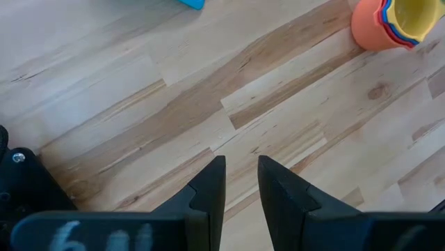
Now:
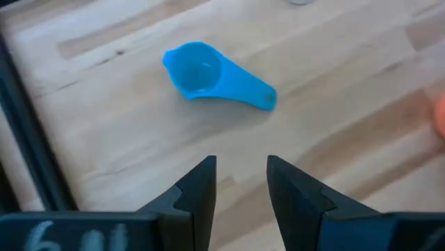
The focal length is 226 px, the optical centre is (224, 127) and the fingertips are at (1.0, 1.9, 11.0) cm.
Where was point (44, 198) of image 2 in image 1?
out of view
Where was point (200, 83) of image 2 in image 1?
out of view
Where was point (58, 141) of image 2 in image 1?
out of view
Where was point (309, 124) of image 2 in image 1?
[240, 25]
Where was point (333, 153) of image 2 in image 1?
[262, 54]
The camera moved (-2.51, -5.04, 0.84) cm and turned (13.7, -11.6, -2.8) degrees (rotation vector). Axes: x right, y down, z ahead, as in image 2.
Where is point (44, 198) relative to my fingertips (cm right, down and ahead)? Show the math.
Same point in image 1: out of view, so can't triangulate
Estimated depth ≈ 23.9 cm
Right of the camera ≈ -19.2 cm
Down from the camera ≈ 7.6 cm
From the fingertips = (right, down, depth) - fingertips = (-19.2, 7.6, 23.9) - (1.0, 1.9, 11.0) = (-20.2, 5.7, 12.9) cm
Is that point where the fingertips would close? no
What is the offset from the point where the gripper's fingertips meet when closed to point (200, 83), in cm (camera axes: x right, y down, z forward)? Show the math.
Same point in image 1: out of view, so can't triangulate
Estimated depth ≈ 25.7 cm
Right of the camera = (x - centre x) · depth / focal length = (200 - 224) · 25.7 / 226 = -2.7 cm
Down from the camera = (y - centre y) · depth / focal length = (83 - 127) · 25.7 / 226 = -5.0 cm
From the fingertips = (right, down, depth) - fingertips = (-2.7, -5.0, 25.7) - (1.0, 1.9, 11.0) = (-3.7, -6.9, 14.7) cm
Is that point where the fingertips would close? no
